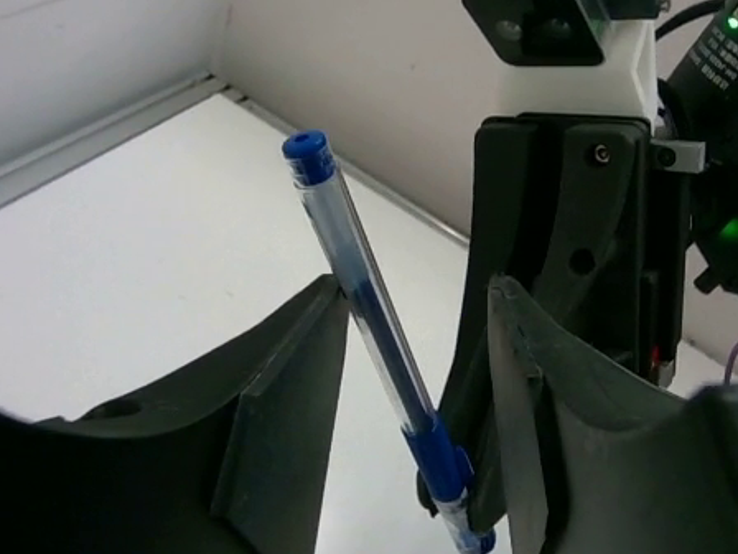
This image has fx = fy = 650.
gap fingertips the blue pen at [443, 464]:
53 millimetres.
